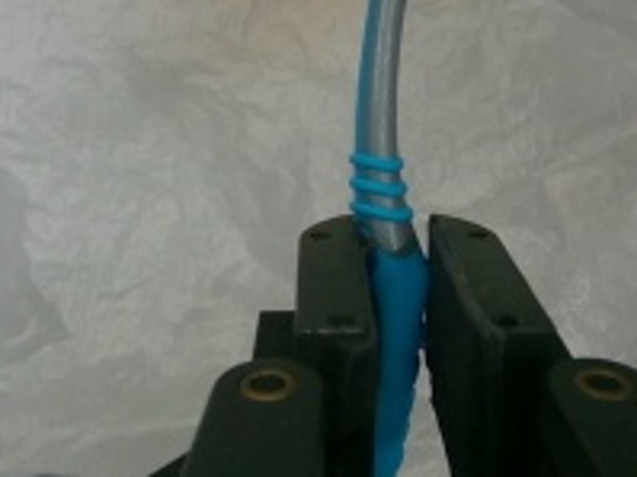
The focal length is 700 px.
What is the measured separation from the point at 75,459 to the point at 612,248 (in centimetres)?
15.9

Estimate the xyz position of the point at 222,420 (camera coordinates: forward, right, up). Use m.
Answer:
(0.066, -0.009, -0.017)

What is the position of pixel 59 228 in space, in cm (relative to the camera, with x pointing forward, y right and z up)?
(18.8, -6.9, 0.3)

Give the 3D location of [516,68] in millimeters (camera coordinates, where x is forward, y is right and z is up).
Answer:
(223, 65, 55)

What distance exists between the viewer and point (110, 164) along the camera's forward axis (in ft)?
0.643

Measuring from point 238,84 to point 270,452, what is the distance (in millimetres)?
162

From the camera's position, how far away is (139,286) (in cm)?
18.5

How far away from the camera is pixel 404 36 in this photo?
22.2cm

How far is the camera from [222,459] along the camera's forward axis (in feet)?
0.200

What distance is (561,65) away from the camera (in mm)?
225

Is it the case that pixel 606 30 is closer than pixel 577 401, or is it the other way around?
pixel 577 401

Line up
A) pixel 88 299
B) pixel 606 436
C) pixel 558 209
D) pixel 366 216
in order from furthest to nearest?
pixel 558 209 > pixel 88 299 > pixel 366 216 > pixel 606 436

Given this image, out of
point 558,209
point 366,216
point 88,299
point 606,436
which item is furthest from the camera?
point 558,209

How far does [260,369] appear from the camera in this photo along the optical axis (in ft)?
0.242

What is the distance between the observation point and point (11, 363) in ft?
0.575

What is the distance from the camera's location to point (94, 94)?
20.3 cm

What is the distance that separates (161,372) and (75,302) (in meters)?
0.029

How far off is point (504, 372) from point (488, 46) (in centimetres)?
17.3

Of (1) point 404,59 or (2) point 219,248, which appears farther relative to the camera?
(1) point 404,59

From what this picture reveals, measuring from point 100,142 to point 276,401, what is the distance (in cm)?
14.8

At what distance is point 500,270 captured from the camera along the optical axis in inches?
3.44

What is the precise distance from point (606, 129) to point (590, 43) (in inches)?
1.30

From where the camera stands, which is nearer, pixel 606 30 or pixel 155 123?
pixel 155 123
